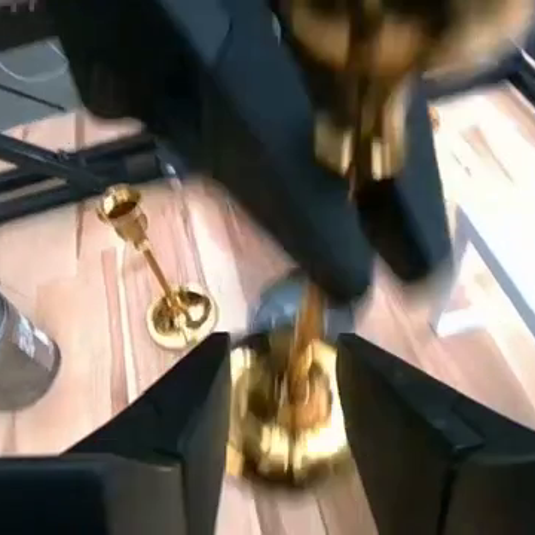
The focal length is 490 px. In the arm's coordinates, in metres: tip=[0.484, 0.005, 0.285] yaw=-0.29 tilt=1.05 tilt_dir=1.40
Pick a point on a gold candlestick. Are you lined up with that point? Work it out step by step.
Gold candlestick: pixel (182, 312)
Going straight down, the gripper lands at: (294, 351)
Gap right in the image ≈ -0.130 m
Gap up in the image ≈ 0.201 m
Image right, in the arm's axes = (cos(yaw), sin(yaw)) = (cos(-0.29), sin(-0.29)) = (0.958, -0.286)
Image up, in the arm's axes = (-sin(yaw), cos(yaw)) = (0.286, 0.958)
Move = gap right × image right + gap up × image up = -0.130 × (0.958, -0.286) + 0.201 × (0.286, 0.958) = (-0.067, 0.230) m
Goal = tip + move = (0.484, 0.005) + (-0.067, 0.230) = (0.417, 0.235) m
Distance to move = √((-0.067)² + 0.230²) = 0.240 m
Lined up (within 0.02 m)? 0.240 ≥ 0.02, so no
